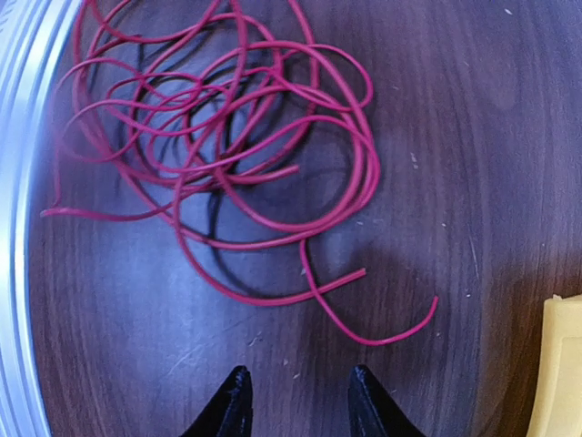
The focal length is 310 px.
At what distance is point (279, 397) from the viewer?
12.7 centimetres

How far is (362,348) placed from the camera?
0.127 meters

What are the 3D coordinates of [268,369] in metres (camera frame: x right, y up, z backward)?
(-0.012, -0.069, -0.128)

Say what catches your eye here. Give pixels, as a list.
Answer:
- black cable (213, 218)

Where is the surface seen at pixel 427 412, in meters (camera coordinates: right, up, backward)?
(0.066, -0.097, -0.122)

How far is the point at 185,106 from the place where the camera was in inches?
5.29

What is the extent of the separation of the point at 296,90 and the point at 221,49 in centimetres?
5.5

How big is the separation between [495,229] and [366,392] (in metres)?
0.101

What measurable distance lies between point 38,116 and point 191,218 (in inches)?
5.30

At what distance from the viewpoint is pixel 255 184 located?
13.3 cm

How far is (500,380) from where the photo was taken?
12.1 centimetres

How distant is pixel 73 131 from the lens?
14.0 cm

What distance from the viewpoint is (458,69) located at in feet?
0.431

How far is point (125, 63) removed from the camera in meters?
0.141

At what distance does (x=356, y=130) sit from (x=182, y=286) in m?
0.101
